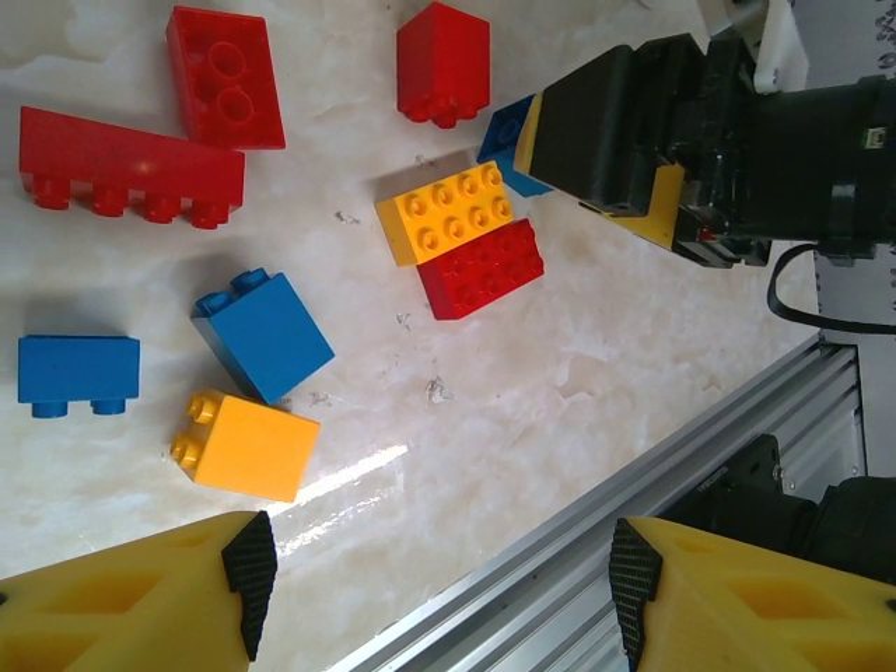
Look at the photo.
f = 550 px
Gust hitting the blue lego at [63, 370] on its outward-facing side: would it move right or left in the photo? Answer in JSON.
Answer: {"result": "right"}
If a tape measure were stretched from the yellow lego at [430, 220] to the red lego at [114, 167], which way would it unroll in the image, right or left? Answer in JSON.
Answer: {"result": "left"}
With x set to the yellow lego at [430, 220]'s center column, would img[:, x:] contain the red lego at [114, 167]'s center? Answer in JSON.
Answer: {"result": "no"}
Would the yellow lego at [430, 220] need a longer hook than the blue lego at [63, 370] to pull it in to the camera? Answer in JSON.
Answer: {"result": "yes"}
